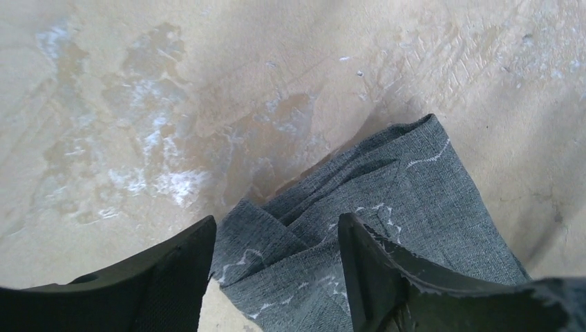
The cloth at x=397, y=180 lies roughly 7.4 centimetres from the fingertips.
